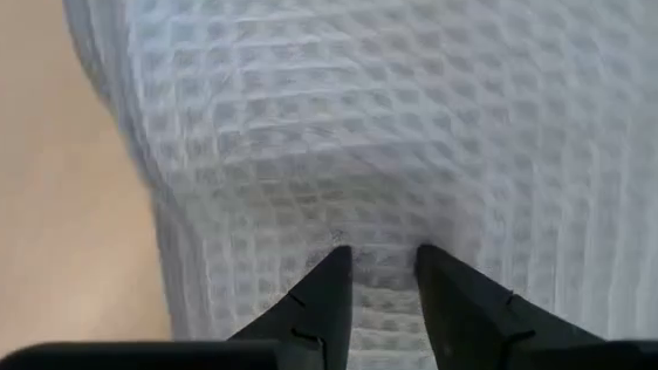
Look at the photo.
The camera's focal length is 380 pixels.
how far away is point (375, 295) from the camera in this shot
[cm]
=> About 11.1cm.
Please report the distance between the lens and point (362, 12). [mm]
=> About 96mm.
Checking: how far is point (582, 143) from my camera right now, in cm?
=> About 9.5cm.
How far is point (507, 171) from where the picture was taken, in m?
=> About 0.099m.
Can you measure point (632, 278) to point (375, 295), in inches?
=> About 2.9in.
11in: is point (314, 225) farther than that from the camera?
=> Nope.
